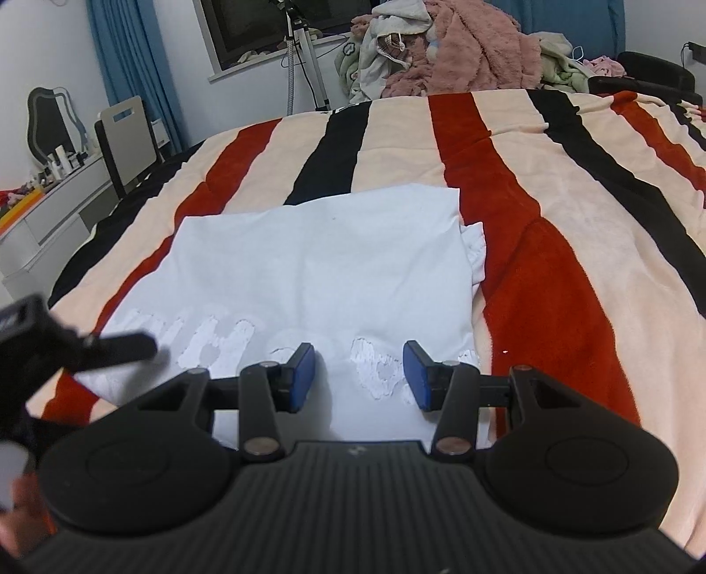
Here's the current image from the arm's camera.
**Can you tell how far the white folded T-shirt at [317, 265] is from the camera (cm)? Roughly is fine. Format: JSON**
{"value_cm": 20}

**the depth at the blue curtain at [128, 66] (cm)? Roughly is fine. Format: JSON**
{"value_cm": 130}

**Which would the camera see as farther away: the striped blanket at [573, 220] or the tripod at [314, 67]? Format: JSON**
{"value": "tripod"}

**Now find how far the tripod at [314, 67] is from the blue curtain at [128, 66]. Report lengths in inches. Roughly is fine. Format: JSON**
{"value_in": 49}

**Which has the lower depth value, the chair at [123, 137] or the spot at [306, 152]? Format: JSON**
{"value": "spot at [306, 152]"}

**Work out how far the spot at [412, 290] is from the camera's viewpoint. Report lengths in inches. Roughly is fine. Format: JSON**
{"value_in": 7}

